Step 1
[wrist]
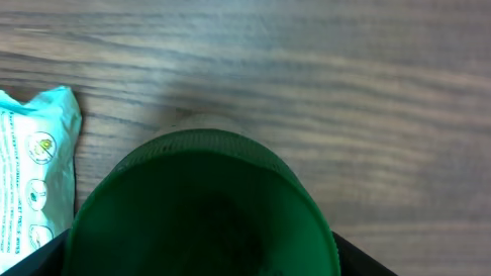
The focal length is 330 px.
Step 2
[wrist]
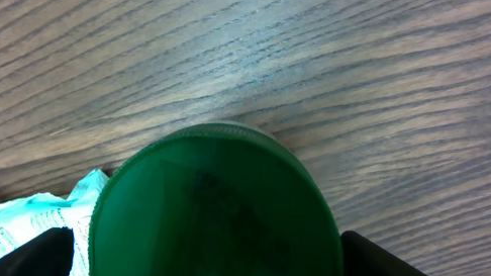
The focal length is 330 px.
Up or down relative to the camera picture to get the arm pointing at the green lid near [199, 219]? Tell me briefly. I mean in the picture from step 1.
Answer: Up, in the camera frame.
